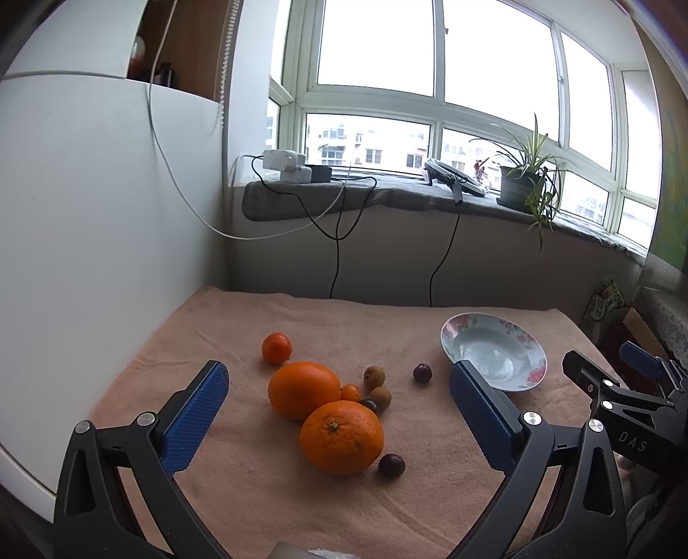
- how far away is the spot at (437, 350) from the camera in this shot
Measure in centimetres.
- Approximately 37.4 cm.
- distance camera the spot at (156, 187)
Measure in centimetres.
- Approximately 31.0 cm.
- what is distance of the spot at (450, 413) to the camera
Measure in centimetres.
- Approximately 26.6 cm.
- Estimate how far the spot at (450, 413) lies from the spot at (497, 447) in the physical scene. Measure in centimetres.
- Approximately 24.3 cm.
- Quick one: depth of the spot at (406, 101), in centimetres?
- Approximately 103.9 cm.
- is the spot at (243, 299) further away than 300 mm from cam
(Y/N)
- Y.
